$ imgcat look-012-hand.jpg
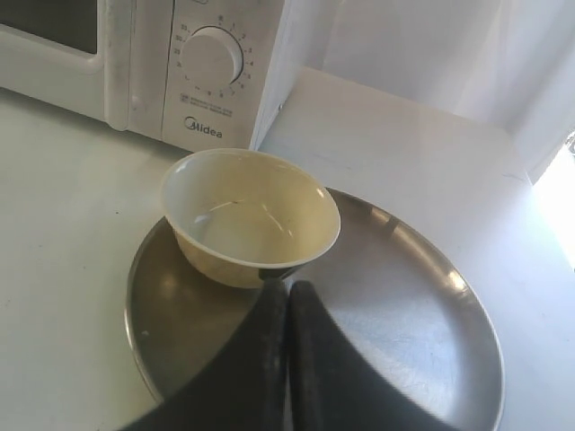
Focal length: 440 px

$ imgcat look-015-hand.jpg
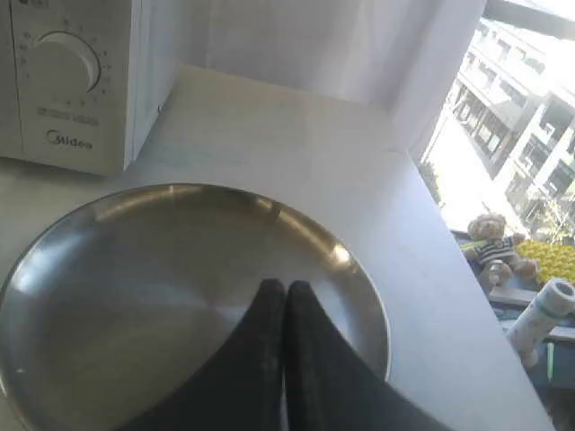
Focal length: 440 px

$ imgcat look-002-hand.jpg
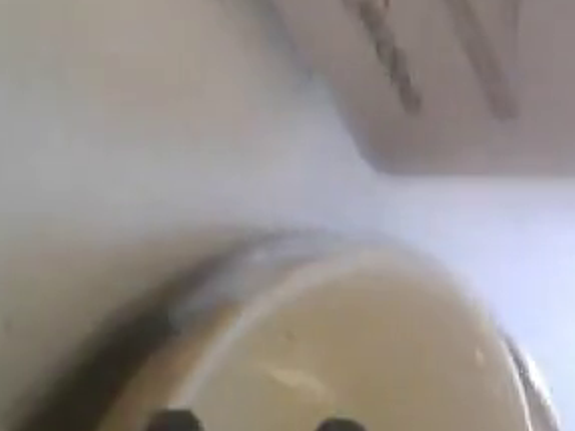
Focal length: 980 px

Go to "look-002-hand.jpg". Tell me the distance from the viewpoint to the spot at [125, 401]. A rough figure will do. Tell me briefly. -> 20 cm from the camera.
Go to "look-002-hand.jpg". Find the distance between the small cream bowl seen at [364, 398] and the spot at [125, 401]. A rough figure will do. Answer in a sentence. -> I'd say 6 cm.
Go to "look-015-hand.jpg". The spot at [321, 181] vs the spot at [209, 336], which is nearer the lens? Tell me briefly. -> the spot at [209, 336]
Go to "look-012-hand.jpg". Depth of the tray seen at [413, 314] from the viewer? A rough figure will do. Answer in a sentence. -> The tray seen at [413, 314] sits about 31 cm away.
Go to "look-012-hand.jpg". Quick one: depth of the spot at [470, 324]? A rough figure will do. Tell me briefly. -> About 31 cm from the camera.
